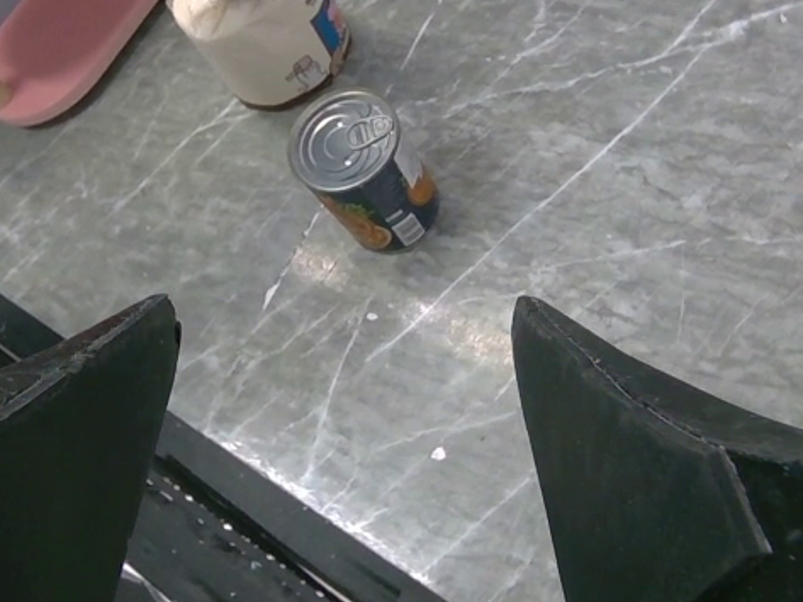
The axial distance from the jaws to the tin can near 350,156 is 22 cm.
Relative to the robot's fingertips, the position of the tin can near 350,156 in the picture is higher.
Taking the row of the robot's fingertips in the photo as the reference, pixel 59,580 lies below it.
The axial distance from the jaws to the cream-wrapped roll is 36 cm.
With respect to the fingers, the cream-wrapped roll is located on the left.
